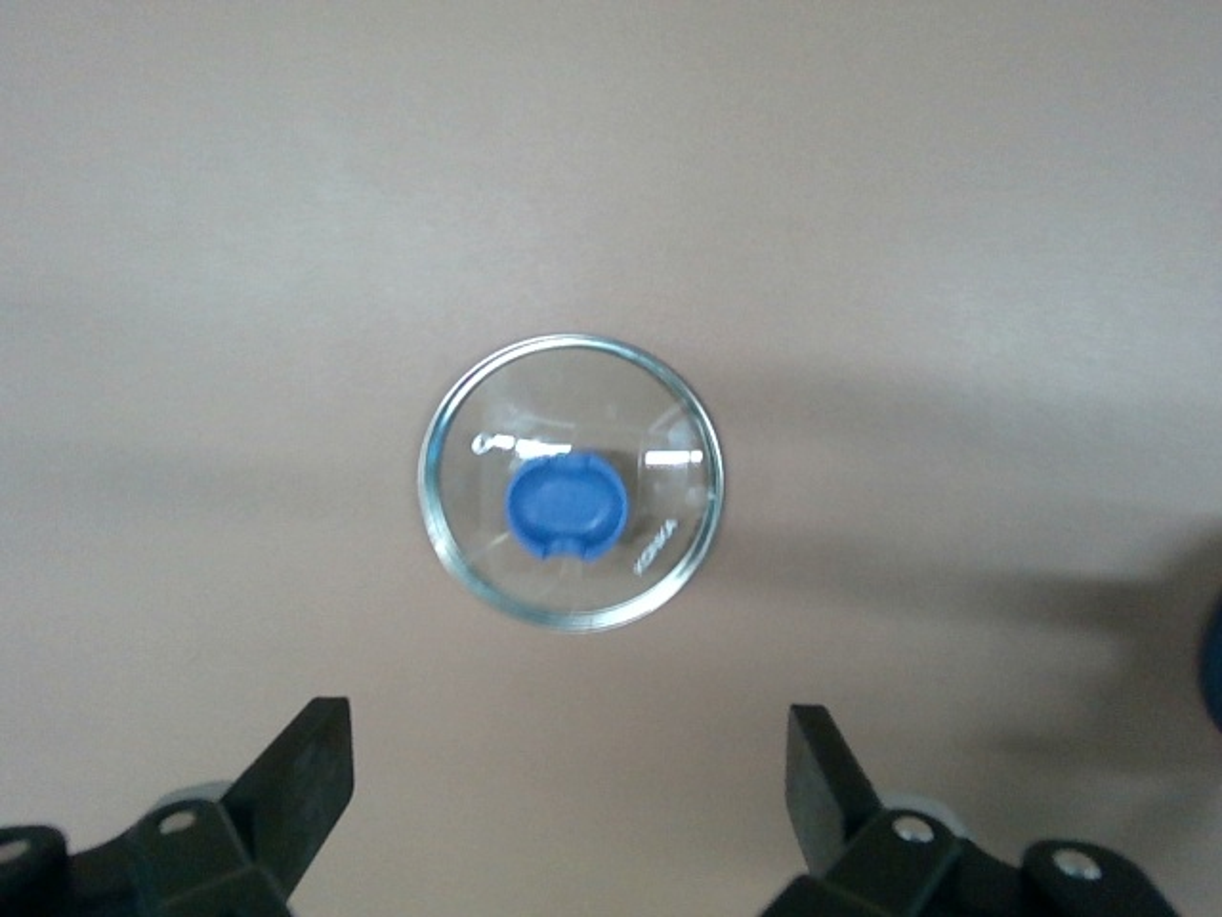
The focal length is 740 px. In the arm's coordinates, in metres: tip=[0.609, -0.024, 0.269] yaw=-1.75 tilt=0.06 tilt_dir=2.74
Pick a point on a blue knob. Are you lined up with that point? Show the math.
Blue knob: at (566, 501)
Going straight down, the gripper lands at: (602, 529)
Error right in the image ≈ -0.018 m
Error up in the image ≈ 0.015 m
Image right, in the arm's axes = (cos(yaw), sin(yaw)) = (cos(-1.75), sin(-1.75)) = (-0.178, -0.984)
Image up, in the arm's axes = (-sin(yaw), cos(yaw)) = (0.984, -0.178)
Move = error right * image right + error up * image up = -0.018 * (-0.178, -0.984) + 0.015 * (0.984, -0.178) = (0.018, 0.015) m
Goal = tip + move = (0.609, -0.024) + (0.018, 0.015) = (0.627, -0.009) m
Distance to move = sqrt(0.018^2 + 0.015^2) = 0.023 m
Lined up (within 0.02 m)? 0.023 >= 0.02, so no
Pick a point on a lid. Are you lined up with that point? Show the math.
Lid: at (569, 459)
Going straight down, the gripper lands at: (602, 529)
Error right in the image ≈ -0.015 m
Error up in the image ≈ 0.036 m
Image right, in the arm's axes = (cos(yaw), sin(yaw)) = (cos(-1.75), sin(-1.75)) = (-0.178, -0.984)
Image up, in the arm's axes = (-sin(yaw), cos(yaw)) = (0.984, -0.178)
Move = error right * image right + error up * image up = -0.015 * (-0.178, -0.984) + 0.036 * (0.984, -0.178) = (0.038, 0.008) m
Goal = tip + move = (0.609, -0.024) + (0.038, 0.008) = (0.647, -0.016) m
Distance to move = sqrt(0.038^2 + 0.008^2) = 0.039 m
Lined up (within 0.02 m)? 0.039 >= 0.02, so no
